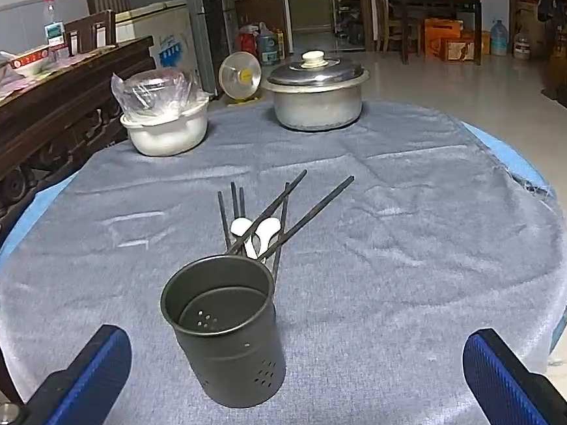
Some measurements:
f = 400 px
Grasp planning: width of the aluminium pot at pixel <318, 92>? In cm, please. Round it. About 20 centimetres, judging by the image.
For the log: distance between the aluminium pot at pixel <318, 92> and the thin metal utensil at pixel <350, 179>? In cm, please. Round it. Somewhere around 22 centimetres.
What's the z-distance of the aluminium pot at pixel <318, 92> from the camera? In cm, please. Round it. That's 72 centimetres.
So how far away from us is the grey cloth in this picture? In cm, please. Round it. It's roughly 45 centimetres from the lens.
